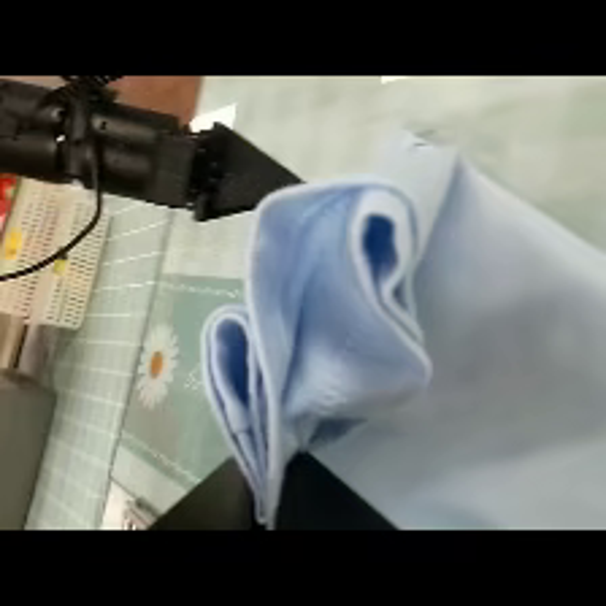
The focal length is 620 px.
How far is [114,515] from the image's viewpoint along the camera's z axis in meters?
0.869

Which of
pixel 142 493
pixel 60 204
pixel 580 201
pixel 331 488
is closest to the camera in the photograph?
pixel 331 488

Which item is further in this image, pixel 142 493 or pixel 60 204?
pixel 60 204

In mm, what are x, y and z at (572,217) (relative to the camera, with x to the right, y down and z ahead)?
(206, -80, 416)

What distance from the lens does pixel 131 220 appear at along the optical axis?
1.047 metres

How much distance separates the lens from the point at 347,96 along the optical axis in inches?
25.22

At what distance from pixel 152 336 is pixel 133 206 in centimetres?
27.8

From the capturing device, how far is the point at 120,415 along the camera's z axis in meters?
0.927

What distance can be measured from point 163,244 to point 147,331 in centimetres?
13.2

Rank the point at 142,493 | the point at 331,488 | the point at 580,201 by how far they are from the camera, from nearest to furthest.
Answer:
the point at 331,488 < the point at 580,201 < the point at 142,493

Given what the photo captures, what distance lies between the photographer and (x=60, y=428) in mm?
1119

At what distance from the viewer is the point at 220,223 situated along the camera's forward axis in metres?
0.800

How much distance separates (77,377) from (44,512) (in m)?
0.245

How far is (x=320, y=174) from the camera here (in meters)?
0.648

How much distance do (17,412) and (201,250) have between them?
0.550 m

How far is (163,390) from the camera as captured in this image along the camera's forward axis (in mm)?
830

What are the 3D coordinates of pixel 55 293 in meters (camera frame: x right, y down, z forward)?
(-0.381, -0.080, 1.138)

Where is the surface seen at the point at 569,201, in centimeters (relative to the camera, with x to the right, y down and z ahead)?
(20.7, -9.1, 42.0)

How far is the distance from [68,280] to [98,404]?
273mm

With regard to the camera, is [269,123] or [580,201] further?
[269,123]

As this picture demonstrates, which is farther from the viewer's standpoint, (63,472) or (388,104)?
(63,472)

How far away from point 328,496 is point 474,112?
445mm

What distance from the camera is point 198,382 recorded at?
0.759 meters
